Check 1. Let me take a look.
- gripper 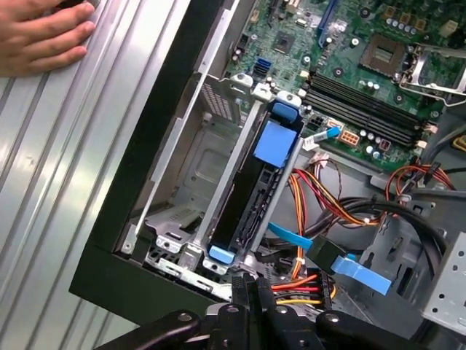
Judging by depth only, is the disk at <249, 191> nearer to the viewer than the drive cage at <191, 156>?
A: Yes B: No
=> A
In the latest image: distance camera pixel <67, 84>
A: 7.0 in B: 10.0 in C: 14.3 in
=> C
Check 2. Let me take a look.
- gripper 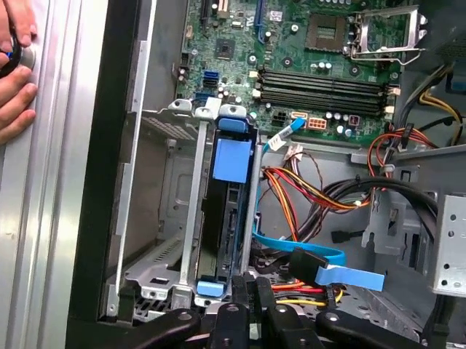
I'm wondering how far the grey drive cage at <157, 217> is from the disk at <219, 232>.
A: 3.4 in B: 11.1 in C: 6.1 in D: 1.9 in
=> C
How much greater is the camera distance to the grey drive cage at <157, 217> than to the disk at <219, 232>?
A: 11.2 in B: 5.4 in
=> B
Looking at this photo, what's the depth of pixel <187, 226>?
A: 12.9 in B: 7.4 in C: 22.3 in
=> B
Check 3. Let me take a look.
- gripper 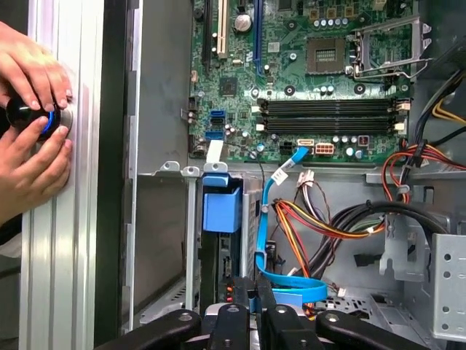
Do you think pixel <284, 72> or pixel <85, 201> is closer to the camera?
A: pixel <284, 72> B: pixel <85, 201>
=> A
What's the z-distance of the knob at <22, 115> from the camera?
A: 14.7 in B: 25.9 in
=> A
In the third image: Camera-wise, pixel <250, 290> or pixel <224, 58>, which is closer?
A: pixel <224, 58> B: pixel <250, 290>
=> B
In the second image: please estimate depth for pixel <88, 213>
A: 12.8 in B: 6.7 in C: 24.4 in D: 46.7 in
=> B
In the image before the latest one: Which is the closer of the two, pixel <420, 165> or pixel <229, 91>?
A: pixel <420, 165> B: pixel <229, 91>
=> A
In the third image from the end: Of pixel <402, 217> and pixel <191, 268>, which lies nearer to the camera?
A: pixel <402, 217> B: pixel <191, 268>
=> B
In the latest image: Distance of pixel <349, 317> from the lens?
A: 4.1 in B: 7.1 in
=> A
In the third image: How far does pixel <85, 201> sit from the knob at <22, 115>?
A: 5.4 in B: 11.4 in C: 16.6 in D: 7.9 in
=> A
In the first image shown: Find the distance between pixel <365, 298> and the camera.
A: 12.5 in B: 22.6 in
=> A
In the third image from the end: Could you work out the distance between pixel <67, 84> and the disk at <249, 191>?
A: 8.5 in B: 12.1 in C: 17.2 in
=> B
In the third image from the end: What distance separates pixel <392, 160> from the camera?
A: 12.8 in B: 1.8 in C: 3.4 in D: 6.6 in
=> A
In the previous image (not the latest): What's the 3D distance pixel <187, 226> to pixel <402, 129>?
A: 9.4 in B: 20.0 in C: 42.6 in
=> A
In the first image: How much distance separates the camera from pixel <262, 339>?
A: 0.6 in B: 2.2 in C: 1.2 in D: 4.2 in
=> D
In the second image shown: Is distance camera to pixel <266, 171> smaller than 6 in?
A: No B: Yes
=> A
